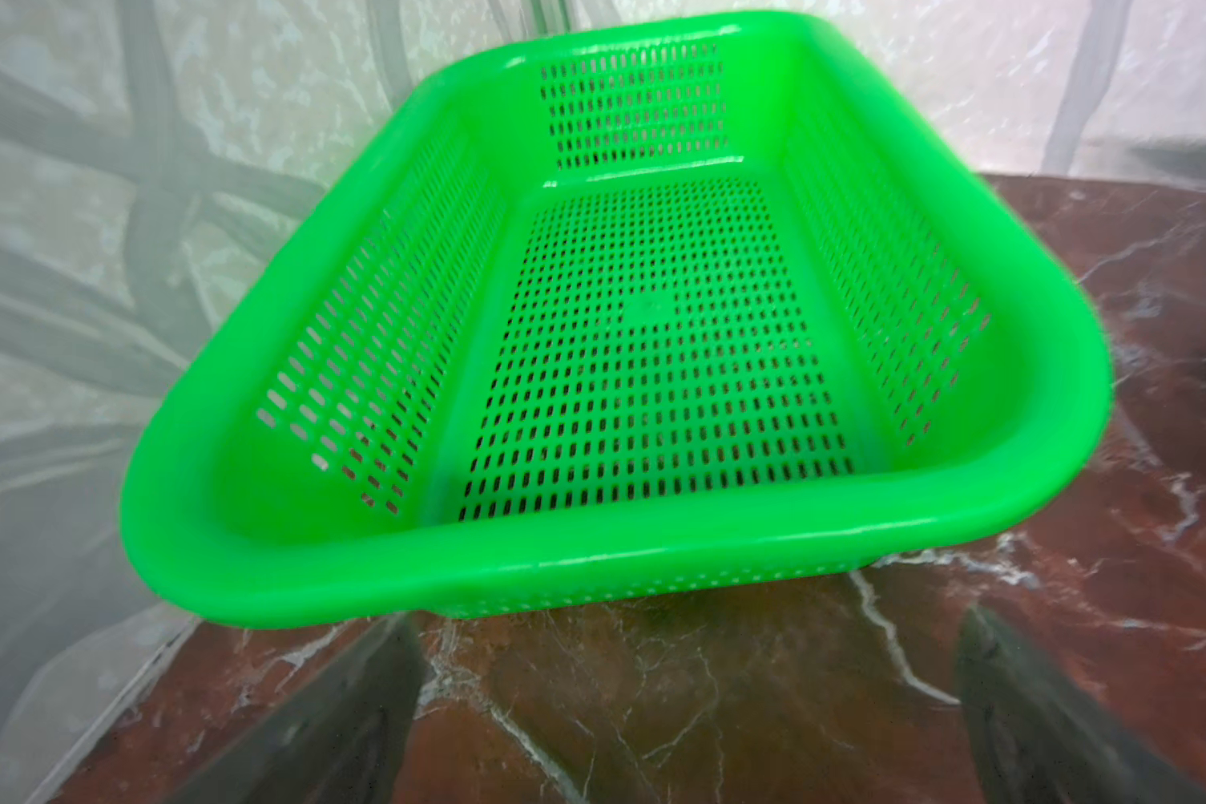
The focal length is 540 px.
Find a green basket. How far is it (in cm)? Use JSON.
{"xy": [658, 333], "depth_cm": 29.6}
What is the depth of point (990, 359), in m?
0.161
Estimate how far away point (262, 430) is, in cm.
16.9
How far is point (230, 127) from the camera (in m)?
0.254
